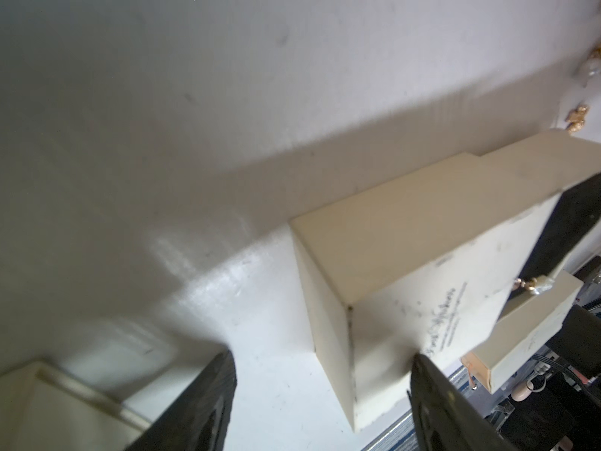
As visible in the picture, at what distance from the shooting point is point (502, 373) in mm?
182

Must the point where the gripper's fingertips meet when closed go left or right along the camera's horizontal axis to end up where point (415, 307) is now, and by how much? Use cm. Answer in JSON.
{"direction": "right", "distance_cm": 2.5}

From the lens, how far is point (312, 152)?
6.8 centimetres

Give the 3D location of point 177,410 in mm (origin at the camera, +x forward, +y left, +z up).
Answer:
(68, 31, -45)

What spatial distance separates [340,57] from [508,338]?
0.209 meters

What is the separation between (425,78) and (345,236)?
0.047m

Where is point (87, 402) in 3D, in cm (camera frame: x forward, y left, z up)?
(8.0, 6.2, -4.9)

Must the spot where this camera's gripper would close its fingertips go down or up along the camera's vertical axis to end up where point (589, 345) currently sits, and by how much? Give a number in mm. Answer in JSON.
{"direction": "down", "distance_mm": 82}

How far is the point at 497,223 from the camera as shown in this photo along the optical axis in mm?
66

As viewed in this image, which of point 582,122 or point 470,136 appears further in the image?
point 582,122

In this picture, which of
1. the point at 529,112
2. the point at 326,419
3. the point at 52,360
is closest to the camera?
the point at 52,360

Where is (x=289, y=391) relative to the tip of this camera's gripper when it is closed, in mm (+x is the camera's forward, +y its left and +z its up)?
(39, 14, -32)

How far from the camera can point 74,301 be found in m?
0.066

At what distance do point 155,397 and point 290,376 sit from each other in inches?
2.28

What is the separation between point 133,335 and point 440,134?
113mm

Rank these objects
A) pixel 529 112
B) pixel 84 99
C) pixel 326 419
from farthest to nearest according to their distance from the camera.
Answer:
pixel 326 419 > pixel 529 112 > pixel 84 99

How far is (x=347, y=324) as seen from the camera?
0.059m

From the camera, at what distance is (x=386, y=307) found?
0.062 meters

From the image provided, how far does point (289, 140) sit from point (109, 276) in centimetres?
5.4

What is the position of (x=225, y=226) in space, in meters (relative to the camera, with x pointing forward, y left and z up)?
(0.071, 0.020, 0.000)

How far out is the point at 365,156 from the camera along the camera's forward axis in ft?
0.245

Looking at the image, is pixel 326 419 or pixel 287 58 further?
pixel 326 419

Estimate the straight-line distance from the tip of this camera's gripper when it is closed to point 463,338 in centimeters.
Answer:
6.2

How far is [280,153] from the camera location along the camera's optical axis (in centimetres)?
6.5

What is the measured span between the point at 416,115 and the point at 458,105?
0.018 meters

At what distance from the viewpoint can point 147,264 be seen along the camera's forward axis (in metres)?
0.068
